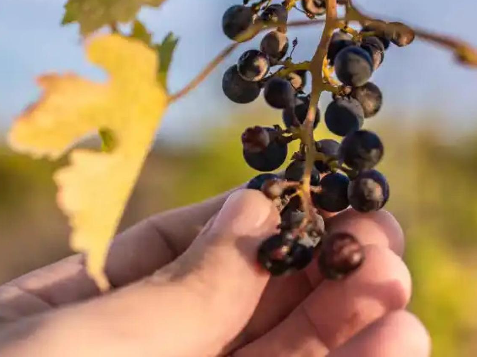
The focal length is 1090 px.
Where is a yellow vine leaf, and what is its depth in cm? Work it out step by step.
Location: (108, 117)
Endpoints: (89, 273), (115, 34)
Size in the image = √((115 − 89)² + (273 − 34)²) = 240 px
Physical size ≈ 7.5 cm
Distance = focal length × physical size ÷ size in the image = 1090 × 7.5 ÷ 240 = 34.1 cm
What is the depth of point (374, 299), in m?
0.45
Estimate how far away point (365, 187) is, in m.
0.40
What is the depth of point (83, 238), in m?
0.33
